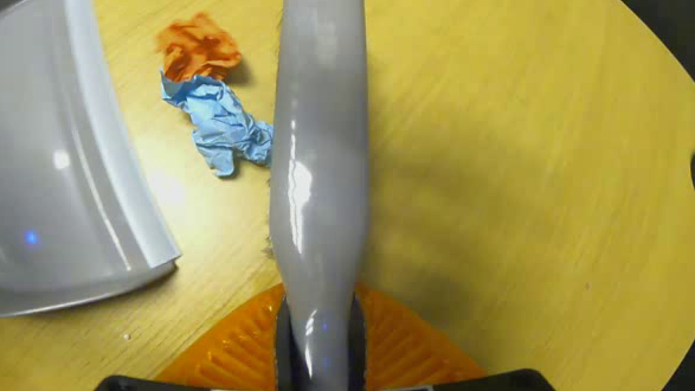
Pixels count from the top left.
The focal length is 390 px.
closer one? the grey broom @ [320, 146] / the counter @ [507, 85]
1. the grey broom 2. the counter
1
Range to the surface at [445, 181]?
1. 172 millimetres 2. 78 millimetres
1
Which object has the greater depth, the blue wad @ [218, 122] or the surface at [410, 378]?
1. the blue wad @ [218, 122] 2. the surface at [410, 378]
1
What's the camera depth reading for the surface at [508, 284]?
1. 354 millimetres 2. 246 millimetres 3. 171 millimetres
3
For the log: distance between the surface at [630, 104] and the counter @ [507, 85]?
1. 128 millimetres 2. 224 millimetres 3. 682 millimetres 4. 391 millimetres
1
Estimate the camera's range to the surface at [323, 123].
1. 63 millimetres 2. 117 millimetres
2
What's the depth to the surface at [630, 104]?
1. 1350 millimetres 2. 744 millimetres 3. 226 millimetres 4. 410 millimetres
3
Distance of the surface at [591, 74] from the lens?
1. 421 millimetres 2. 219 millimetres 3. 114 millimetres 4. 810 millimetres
2
